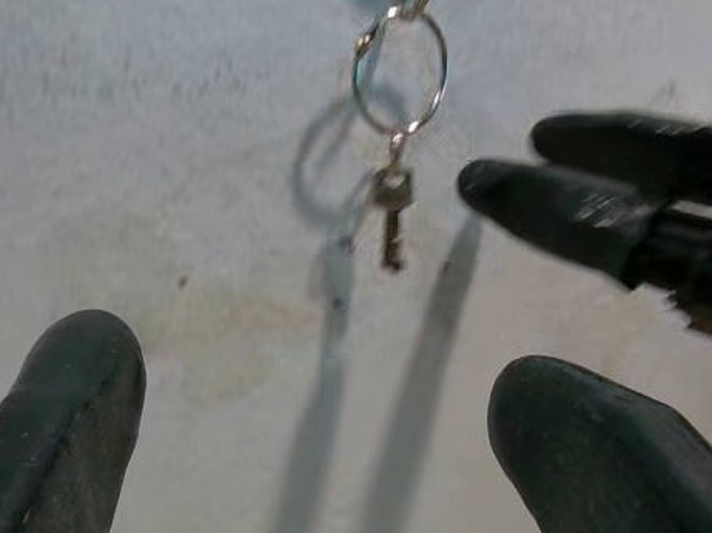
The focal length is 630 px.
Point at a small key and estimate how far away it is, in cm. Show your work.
Position in the image: (392, 181)
Endpoints: (393, 165), (393, 271)
Size in pixels = 271 - 165 = 106 px
True size ≈ 4.3 cm
Depth = focal length × true size / size in pixels = 630 × 4.3 / 106 = 25.6 cm
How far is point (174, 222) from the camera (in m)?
0.214
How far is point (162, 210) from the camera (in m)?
0.211
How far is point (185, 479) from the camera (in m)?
0.260
